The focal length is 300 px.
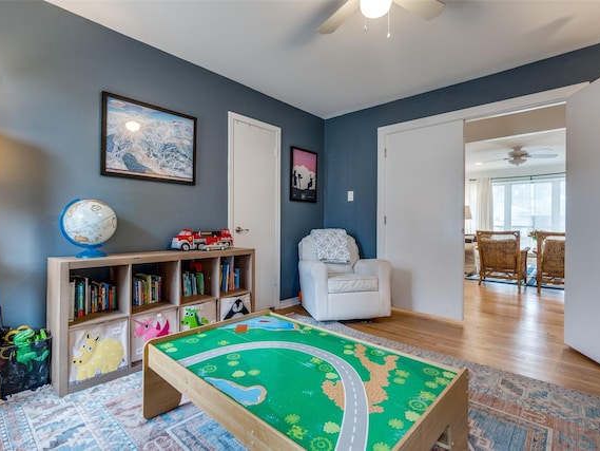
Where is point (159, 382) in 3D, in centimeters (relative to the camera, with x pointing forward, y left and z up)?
(148, 70, -78)

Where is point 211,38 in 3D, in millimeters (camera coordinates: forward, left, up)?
(2287, 680, 1429)

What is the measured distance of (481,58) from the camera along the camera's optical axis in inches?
102

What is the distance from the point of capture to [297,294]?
369cm

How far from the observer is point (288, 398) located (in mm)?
1028

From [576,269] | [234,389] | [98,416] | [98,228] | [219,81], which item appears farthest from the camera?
[219,81]

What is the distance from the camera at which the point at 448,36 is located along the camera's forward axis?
2.27 meters

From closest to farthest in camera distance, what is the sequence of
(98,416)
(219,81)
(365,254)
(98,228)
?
(98,416) < (98,228) < (219,81) < (365,254)

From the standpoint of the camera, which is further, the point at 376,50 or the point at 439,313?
the point at 439,313

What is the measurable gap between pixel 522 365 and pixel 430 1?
93.3 inches

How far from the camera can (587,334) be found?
222 cm

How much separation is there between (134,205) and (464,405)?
2.37m

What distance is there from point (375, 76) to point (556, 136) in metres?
3.89

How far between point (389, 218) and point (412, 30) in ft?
6.22

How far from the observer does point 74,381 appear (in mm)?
1684

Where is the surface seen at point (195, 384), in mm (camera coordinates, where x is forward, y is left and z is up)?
(1101, 386, -587)

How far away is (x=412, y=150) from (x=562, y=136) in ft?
10.9

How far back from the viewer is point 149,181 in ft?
7.77

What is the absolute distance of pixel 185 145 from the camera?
2.58 m

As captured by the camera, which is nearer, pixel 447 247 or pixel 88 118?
pixel 88 118

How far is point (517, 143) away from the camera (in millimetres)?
5296

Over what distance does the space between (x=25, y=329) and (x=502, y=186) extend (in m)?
9.23

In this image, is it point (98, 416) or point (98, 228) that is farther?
point (98, 228)
